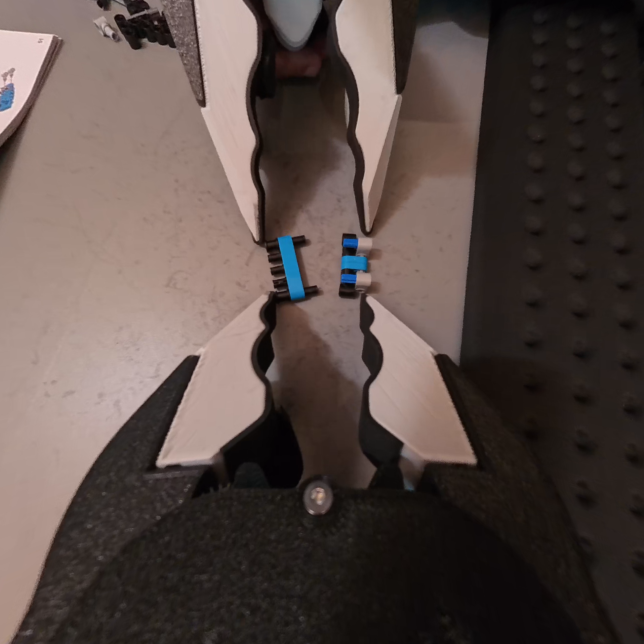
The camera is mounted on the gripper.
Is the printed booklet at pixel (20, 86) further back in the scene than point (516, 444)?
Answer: Yes
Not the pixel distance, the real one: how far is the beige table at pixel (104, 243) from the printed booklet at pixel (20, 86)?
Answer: Approximately 5 inches
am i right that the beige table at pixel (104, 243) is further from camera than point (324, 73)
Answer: No
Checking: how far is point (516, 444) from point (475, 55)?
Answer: Approximately 11 inches
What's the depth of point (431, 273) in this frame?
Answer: Approximately 6 inches
